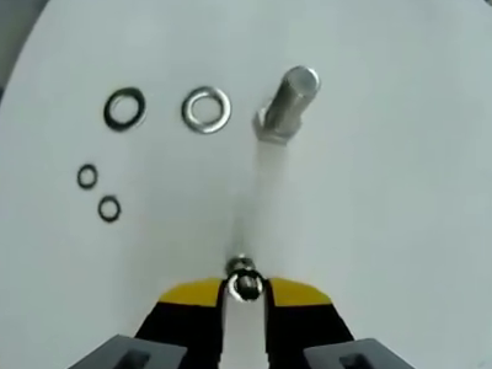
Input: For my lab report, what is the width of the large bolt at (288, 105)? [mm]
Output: 19
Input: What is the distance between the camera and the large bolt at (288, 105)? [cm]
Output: 13.3
